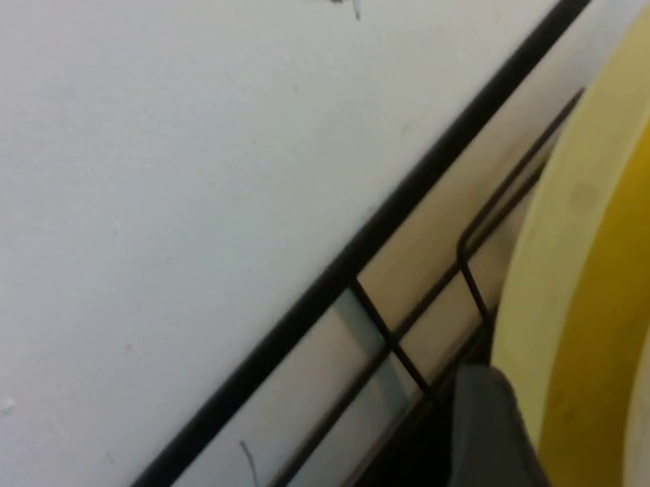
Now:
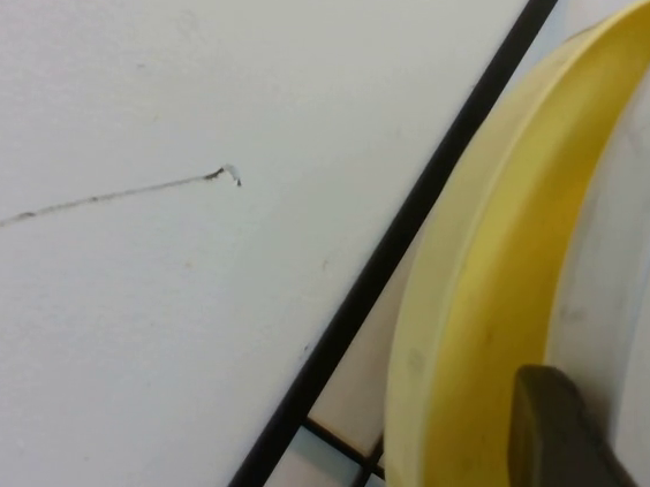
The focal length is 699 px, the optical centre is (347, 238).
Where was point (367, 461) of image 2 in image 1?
[391, 336]
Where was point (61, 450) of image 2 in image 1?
[147, 242]
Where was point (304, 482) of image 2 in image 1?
[336, 342]
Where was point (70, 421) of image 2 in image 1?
[162, 215]
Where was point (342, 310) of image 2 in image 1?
[408, 180]
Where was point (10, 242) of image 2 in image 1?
[152, 5]
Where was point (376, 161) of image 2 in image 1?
[473, 36]
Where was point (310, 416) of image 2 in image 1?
[358, 277]
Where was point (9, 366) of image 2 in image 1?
[122, 139]
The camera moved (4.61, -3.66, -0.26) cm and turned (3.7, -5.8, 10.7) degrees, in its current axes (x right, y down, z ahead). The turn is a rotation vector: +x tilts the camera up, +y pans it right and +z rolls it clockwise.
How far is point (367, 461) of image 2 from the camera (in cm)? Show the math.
In image 1: (391, 336)
Lens distortion: small
Corrected for the turn = (391, 336) rotated by (-3.7, 5.8, -10.7) degrees = (485, 367)
Shift in x = 485 - 367 = 118 px
Pixels from centre = 485 - 347 = 138 px
Depth = (focal length · move right - pixels from centre · move ahead) / shift = (699 · 4.61 - 138 · (-0.26)) / 118 = (3222.39 - (-35.88)) / 118 = 3258.27 / 118 = 27.6 cm
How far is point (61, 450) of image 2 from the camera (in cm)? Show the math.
In image 1: (147, 242)
Lens distortion: small
Corrected for the turn = (147, 242) rotated by (-3.7, 5.8, -10.7) degrees = (229, 316)
Shift in x = 229 - 61 = 168 px
Pixels from centre = 229 - 347 = -118 px
Depth = (focal length · move right - pixels from centre · move ahead) / shift = (699 · 4.61 - (-118) · (-0.26)) / 168 = (3222.39 - 30.68) / 168 = 3191.71 / 168 = 19.0 cm
